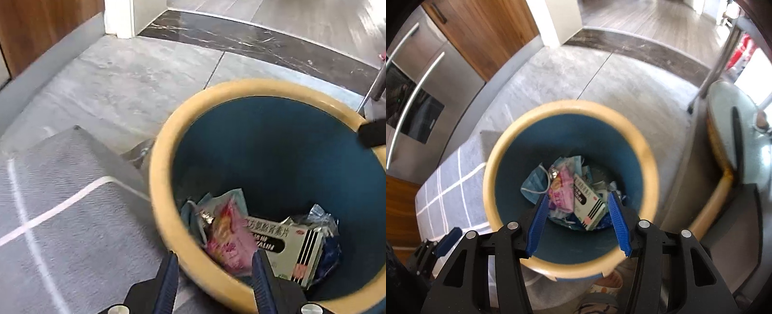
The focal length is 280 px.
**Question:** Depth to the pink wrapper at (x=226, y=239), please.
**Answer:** That's 33.3 cm.

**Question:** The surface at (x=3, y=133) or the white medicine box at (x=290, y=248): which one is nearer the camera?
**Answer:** The white medicine box at (x=290, y=248) is the nearer one.

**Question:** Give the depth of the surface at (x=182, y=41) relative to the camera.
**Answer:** I'd estimate 88.2 cm.

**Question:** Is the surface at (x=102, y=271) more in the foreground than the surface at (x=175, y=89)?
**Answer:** yes

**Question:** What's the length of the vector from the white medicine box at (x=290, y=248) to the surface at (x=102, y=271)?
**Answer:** ~22.5 cm

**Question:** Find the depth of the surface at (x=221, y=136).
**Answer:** The depth is 32.3 cm.

